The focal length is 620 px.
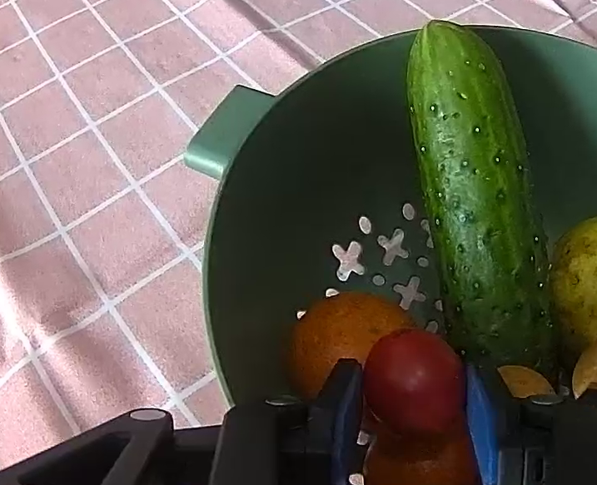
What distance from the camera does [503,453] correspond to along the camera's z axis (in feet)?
0.32

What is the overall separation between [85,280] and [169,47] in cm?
14.2

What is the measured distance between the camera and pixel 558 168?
24.0 cm

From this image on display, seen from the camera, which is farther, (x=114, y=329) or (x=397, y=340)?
(x=114, y=329)

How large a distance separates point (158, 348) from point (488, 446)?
0.499 ft

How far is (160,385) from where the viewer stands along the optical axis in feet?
0.72

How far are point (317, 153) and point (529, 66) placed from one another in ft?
0.29

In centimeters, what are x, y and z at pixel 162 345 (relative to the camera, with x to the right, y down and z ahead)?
(-5.2, 3.9, 23.0)

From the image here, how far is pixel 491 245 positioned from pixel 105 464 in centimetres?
13.4

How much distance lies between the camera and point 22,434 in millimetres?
209

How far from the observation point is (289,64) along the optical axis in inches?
12.11

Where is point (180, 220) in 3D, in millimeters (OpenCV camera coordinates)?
(-50, -9, 259)

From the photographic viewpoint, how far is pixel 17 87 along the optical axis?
0.30m

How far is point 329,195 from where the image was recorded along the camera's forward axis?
225 millimetres

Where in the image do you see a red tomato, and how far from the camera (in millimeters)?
[415, 392], 148 millimeters

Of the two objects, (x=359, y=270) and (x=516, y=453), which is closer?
(x=516, y=453)

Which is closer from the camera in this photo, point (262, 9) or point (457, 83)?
point (457, 83)

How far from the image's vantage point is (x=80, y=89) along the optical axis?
303 mm
